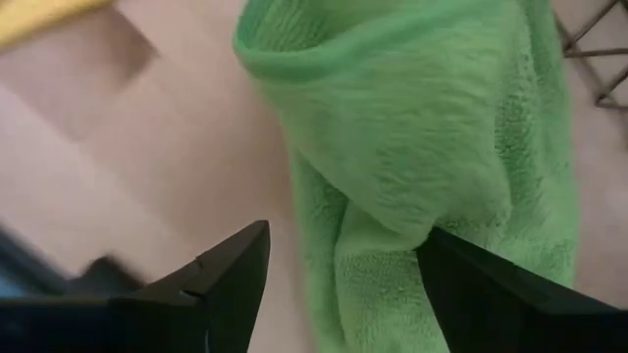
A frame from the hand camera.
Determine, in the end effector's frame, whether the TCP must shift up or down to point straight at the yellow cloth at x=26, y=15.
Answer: up
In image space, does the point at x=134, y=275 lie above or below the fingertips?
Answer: below
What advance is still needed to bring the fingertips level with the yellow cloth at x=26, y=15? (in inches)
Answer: 0.9
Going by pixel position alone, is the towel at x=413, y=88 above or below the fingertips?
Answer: above
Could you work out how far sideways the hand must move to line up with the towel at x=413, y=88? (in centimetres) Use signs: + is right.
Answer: 1.5
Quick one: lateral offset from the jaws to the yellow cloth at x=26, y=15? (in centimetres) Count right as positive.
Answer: -10.8
